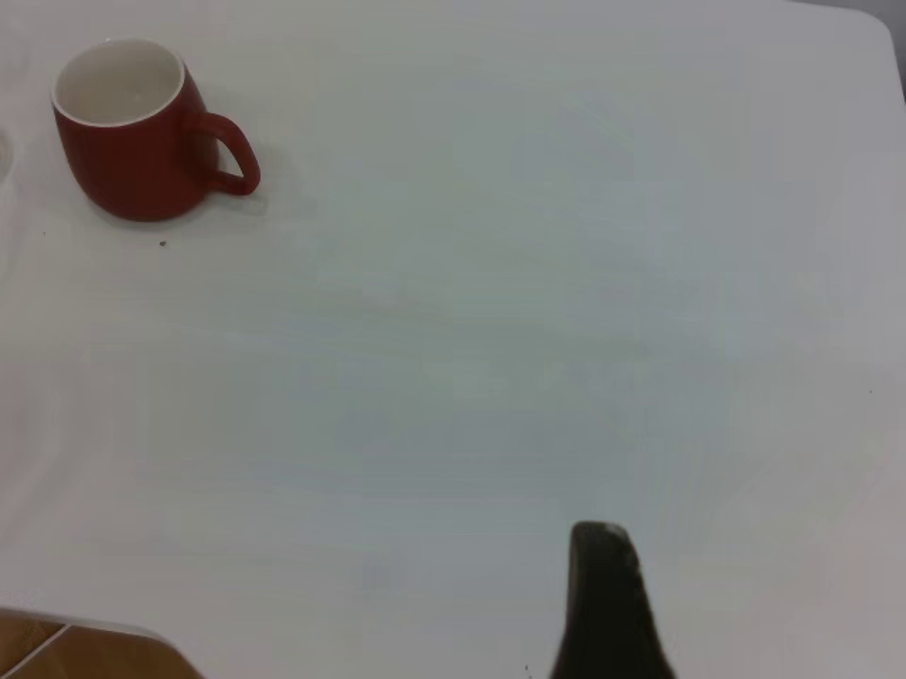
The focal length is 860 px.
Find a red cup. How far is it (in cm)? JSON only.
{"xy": [136, 157], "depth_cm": 52.6}
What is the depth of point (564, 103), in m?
0.65
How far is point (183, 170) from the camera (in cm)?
55.4
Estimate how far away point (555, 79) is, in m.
0.66
